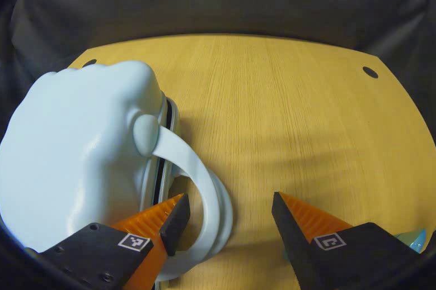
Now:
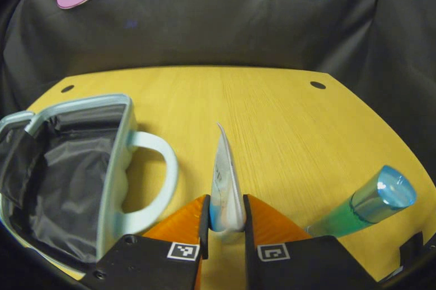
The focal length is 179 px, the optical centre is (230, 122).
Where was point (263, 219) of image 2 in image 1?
on the gripper
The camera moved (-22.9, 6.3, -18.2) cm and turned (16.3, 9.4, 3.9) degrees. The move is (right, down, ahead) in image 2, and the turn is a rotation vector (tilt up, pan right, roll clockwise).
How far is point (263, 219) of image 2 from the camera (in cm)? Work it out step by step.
Match in image 1: it moves with the camera, so can't triangulate
Estimated depth ≈ 9.7 cm
